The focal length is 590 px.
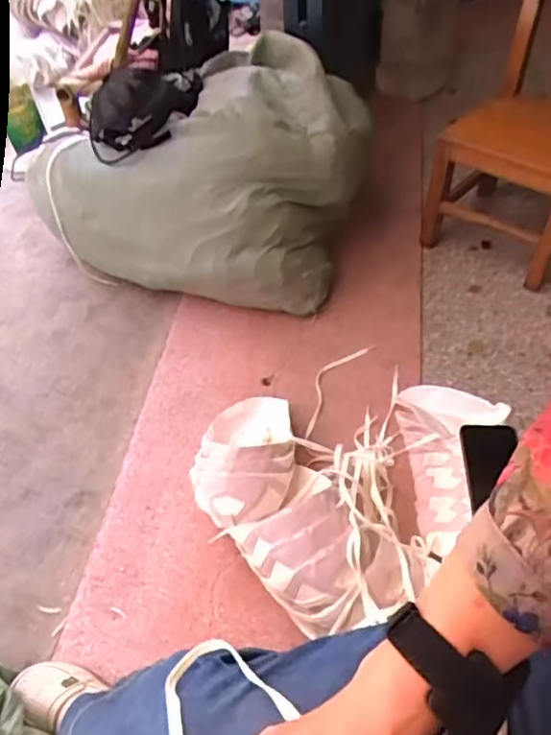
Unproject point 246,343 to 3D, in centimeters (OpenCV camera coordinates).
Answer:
(-5.8, -4.9, 117.8)

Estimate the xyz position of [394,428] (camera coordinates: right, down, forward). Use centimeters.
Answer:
(21.1, 10.9, 105.1)

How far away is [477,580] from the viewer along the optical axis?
0.934ft

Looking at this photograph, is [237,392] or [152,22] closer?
[237,392]

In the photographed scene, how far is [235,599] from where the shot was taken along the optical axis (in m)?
0.867

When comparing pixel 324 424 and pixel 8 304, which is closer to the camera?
pixel 324 424

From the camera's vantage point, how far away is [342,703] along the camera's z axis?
296 mm

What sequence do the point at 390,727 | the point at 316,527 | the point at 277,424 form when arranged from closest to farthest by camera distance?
the point at 390,727 → the point at 316,527 → the point at 277,424

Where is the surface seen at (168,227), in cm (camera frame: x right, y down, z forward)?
(-20.2, -26.4, 111.4)

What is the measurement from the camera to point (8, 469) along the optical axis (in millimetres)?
1072

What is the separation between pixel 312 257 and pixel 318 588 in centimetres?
66.1

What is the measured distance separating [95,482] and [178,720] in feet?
2.198

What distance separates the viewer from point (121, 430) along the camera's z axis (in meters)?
1.094

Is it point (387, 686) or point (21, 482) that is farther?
point (21, 482)

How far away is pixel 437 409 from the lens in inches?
39.87

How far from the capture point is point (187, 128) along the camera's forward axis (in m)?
1.055

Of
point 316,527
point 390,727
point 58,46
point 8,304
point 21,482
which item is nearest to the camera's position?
point 390,727

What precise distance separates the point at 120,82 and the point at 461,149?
66.2 centimetres

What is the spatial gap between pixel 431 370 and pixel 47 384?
761 mm

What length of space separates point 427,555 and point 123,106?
0.982 metres

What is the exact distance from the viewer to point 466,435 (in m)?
0.880

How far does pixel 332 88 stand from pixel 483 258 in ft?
1.714

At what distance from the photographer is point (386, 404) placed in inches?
43.02
